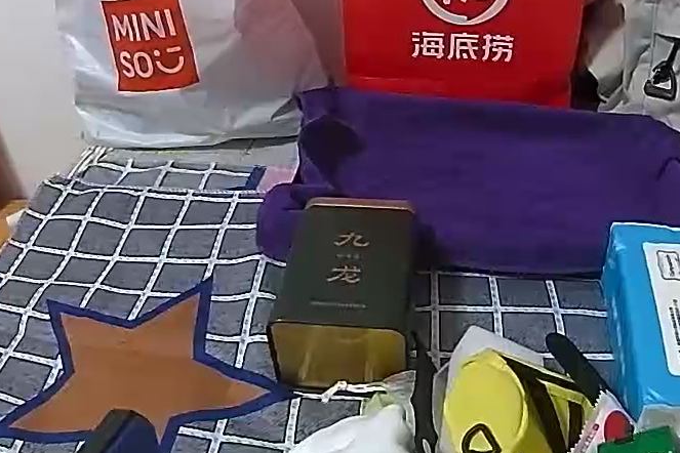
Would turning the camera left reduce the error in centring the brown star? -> yes
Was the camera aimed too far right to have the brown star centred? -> yes
